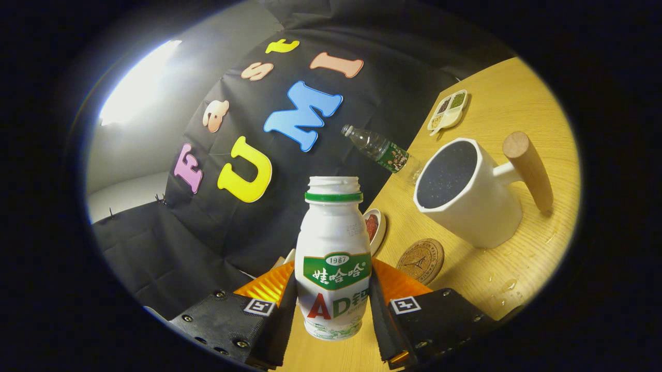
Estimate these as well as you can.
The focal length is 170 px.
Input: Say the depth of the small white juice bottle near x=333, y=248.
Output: About 98 millimeters from the camera.
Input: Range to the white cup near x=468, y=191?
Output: Somewhere near 84 millimeters.
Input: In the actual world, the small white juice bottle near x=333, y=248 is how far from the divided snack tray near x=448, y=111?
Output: Somewhere around 514 millimeters.
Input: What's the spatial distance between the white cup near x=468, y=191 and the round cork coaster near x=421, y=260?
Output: Looks like 172 millimeters.
